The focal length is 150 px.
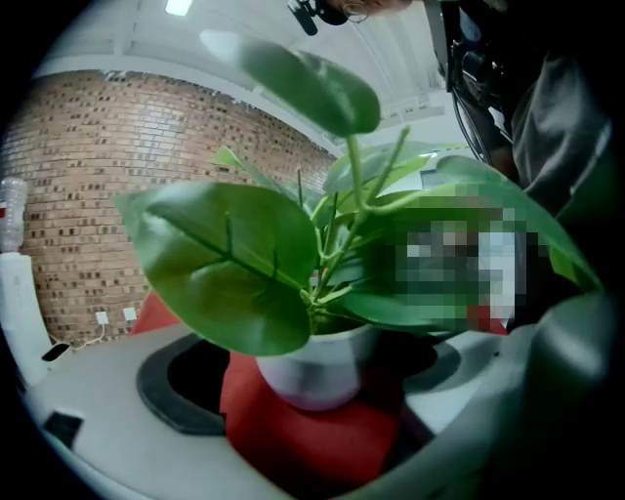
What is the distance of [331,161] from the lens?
2795 mm

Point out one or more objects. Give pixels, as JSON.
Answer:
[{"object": "pot", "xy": [313, 368]}]
